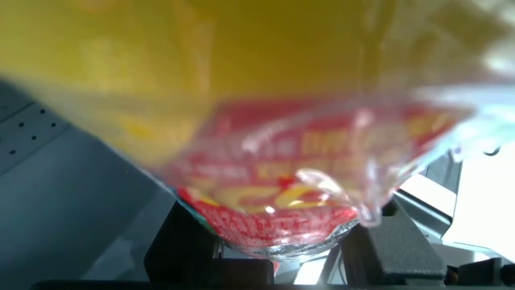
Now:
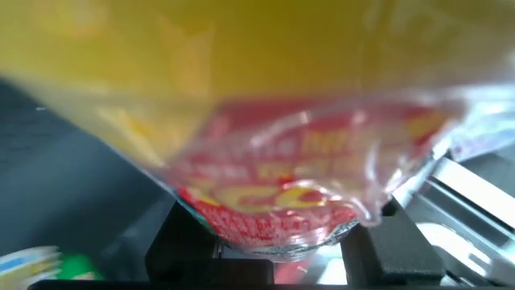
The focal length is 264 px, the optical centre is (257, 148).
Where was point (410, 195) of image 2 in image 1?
hidden
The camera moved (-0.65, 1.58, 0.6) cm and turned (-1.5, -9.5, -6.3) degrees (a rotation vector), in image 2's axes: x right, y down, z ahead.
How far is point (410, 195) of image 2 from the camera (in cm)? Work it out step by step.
Match in image 1: hidden, so can't triangulate
Depth by eye ~ 43.5 cm
